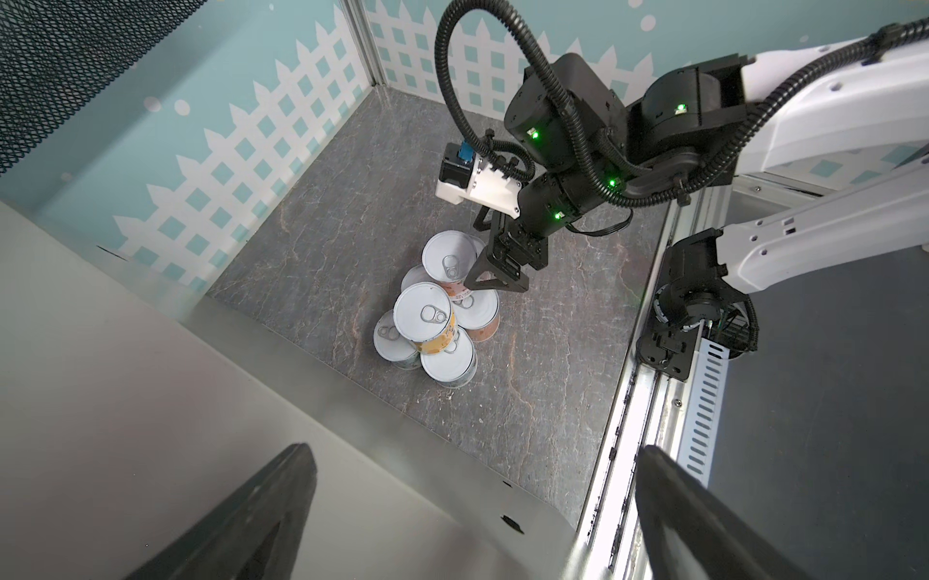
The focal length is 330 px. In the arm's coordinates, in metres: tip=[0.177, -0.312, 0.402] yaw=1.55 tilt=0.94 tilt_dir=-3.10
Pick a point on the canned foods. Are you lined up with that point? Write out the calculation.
Canned foods: pixel (437, 307)
Where the gripper would land if it went straight down: (495, 458)
Offset right in the picture ≈ -0.063 m
Offset up in the picture ≈ 0.162 m
Picture right, in the arm's axes = (cos(yaw), sin(yaw)) = (cos(1.55), sin(1.55)) = (0.021, 1.000)
Picture up, in the arm's axes = (-sin(yaw), cos(yaw)) = (-1.000, 0.021)
Move = offset right * picture right + offset up * picture up = -0.063 * (0.021, 1.000) + 0.162 * (-1.000, 0.021) = (-0.163, -0.060) m
Target = tip + move = (0.177, -0.312) + (-0.163, -0.060) = (0.014, -0.372) m
Distance to move = sqrt((-0.163)^2 + (-0.060)^2) = 0.174 m
Lined up (within 0.02 m)? 0.174 >= 0.02, so no
